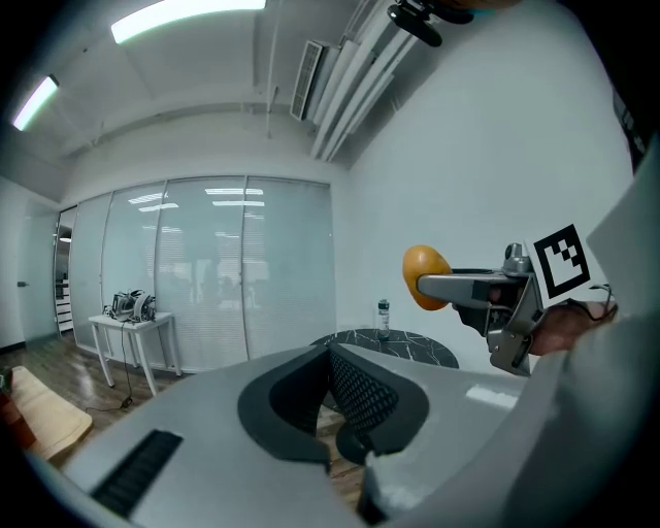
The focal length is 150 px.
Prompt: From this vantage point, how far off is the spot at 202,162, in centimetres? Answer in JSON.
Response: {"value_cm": 146.6}

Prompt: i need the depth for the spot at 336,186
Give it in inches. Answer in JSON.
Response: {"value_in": 80.1}

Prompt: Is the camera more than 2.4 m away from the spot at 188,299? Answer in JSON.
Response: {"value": false}

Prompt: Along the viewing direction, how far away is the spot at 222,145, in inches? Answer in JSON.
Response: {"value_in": 61.0}

